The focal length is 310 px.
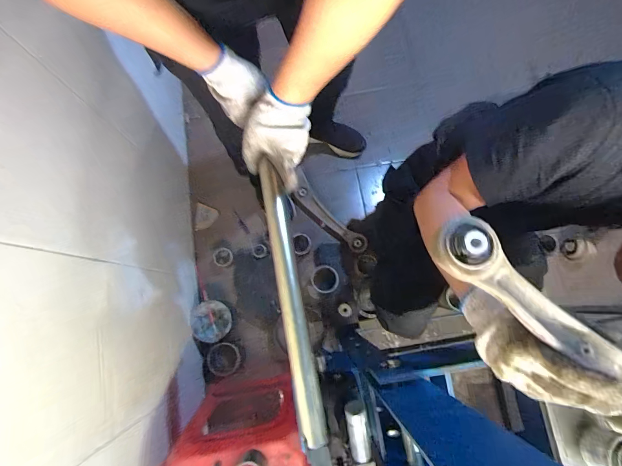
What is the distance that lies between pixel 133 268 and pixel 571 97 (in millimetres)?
850

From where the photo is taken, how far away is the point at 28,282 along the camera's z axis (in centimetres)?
44.4

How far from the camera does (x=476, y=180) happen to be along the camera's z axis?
18.86 inches

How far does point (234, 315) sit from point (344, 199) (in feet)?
1.80

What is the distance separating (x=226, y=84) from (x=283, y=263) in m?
0.27

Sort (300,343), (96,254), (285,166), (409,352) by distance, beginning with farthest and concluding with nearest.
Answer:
(409,352), (96,254), (285,166), (300,343)

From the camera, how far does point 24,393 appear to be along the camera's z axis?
0.42 metres

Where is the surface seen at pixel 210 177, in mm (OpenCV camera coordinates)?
(-360, -197, 1107)

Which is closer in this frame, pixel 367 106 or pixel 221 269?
pixel 221 269

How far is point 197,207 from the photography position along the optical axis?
1.05m

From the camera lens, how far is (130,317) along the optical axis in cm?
66.4

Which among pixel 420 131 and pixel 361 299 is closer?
pixel 361 299

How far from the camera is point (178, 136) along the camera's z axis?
1.05 m

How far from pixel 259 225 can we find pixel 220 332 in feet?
1.27

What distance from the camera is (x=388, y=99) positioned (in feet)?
3.93

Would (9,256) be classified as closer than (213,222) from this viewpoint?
Yes

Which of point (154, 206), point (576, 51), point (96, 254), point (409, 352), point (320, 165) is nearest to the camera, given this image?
point (96, 254)

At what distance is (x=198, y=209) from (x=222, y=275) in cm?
24.0

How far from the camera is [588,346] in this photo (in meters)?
0.31

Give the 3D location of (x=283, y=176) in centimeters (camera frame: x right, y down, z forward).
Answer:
(-4.1, -8.4, 45.7)

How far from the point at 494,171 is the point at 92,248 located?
0.69m

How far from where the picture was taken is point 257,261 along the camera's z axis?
1.09m

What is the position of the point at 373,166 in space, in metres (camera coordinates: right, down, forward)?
(0.230, -0.246, 1.144)
